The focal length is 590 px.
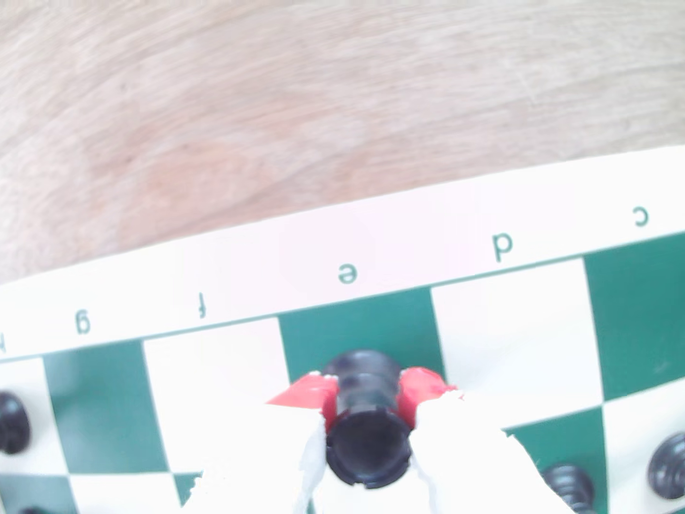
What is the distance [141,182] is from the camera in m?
0.15

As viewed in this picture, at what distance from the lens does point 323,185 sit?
14.5 cm

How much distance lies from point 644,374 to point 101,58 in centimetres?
18.0

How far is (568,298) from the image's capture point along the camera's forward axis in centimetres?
13.4

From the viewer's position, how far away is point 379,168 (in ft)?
0.47

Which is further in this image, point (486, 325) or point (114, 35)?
point (114, 35)

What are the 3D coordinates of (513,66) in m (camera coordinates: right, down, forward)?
(0.044, -0.050, 0.140)

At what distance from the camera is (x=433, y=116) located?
14.3 cm

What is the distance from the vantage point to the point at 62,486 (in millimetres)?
150

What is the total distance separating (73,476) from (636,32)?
21.2 cm

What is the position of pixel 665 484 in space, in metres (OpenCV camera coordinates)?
(0.083, 0.058, 0.117)

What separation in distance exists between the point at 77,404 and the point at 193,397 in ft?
0.13

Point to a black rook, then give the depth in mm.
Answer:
[367,447], 104 mm

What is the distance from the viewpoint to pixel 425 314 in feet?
0.45

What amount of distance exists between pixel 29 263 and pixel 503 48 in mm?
151

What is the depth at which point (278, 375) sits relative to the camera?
0.468 ft

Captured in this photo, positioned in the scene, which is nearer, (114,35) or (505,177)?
(505,177)
